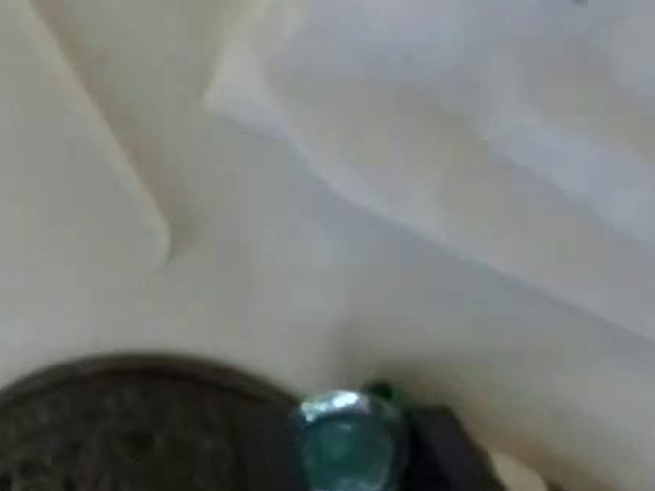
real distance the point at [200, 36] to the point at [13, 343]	2.4 in
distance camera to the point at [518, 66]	7.1 in
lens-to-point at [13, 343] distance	7.5 in
